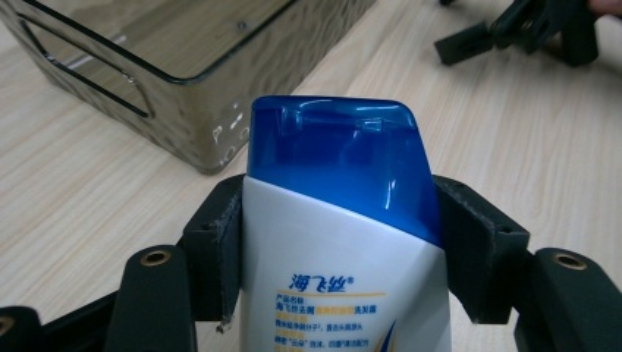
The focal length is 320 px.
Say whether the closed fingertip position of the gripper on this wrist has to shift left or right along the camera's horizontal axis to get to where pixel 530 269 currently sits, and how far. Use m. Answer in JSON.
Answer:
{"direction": "right", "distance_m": 0.036}

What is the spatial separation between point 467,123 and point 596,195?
99mm

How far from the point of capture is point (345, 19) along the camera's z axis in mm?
261

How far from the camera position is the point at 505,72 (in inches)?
11.02

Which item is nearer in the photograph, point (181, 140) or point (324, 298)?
point (324, 298)

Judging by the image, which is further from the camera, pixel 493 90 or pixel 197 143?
pixel 493 90

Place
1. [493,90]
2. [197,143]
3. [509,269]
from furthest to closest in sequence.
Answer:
[493,90] > [197,143] > [509,269]

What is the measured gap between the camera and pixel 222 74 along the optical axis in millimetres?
142

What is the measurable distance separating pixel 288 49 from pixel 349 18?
4.28 inches

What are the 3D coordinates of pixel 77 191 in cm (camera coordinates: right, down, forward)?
(-13.3, 0.9, 18.0)

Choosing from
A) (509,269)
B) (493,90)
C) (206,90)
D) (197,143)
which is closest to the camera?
(509,269)

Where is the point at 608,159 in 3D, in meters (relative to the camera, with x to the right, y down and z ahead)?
(0.227, -0.012, 0.240)

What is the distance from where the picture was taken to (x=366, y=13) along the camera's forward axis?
30.2 centimetres

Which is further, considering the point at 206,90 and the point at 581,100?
the point at 581,100

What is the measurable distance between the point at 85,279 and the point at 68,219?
0.122ft

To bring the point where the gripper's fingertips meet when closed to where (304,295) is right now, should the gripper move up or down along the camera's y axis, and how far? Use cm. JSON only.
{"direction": "down", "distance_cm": 2.0}

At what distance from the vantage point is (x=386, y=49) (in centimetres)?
27.9

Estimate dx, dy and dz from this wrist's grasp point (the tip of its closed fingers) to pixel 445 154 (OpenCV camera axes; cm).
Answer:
(8.5, -2.1, 11.2)

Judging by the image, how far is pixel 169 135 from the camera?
0.177 metres

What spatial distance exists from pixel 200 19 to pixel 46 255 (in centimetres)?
20.8

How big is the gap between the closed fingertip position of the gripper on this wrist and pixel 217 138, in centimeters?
8.8

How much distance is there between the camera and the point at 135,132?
20.5cm

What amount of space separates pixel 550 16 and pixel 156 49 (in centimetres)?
28.7

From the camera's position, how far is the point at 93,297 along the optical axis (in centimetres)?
15.4

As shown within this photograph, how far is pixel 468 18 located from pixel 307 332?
35.3 cm

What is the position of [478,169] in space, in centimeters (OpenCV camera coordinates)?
(11.8, -0.4, 22.1)

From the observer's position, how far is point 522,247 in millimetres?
68
